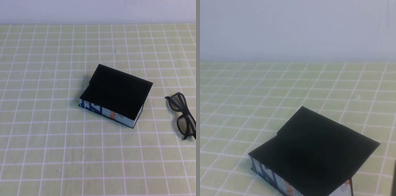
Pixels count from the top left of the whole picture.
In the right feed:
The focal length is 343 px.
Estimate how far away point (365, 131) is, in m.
0.598
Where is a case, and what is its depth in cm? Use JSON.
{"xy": [313, 158], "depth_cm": 50.1}
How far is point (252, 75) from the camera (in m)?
0.868
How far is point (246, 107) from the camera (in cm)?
73.9
